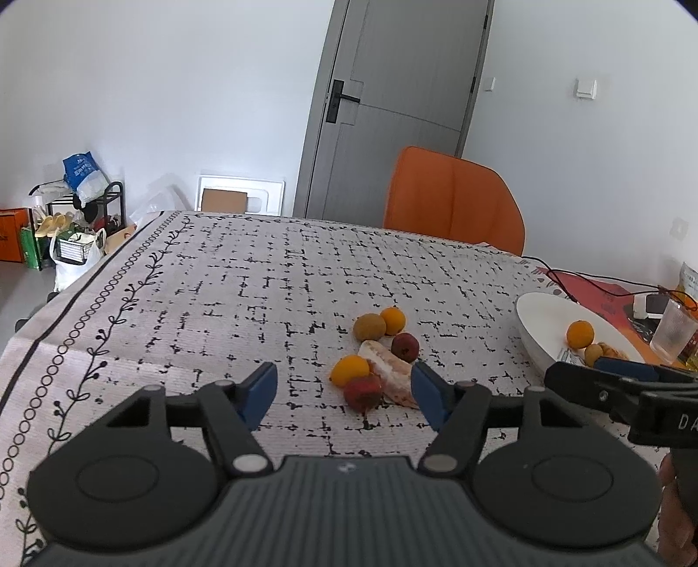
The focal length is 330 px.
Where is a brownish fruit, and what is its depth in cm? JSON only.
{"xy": [405, 347], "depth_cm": 25.8}
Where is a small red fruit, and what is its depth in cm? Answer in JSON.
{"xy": [362, 392], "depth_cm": 20.4}
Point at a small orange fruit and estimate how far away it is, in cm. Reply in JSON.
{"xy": [580, 333], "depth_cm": 31.1}
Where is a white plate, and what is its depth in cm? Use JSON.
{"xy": [544, 315], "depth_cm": 35.0}
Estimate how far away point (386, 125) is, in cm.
155.8
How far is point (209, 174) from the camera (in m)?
1.53
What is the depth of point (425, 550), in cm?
3.7
